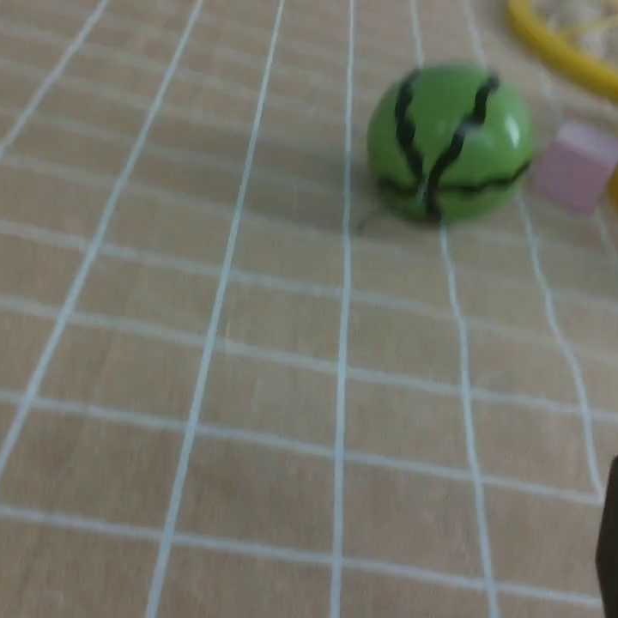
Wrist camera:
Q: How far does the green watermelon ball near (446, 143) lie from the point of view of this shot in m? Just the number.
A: 0.326
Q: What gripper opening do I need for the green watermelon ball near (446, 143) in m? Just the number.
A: 0.073
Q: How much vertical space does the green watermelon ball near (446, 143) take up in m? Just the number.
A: 0.066
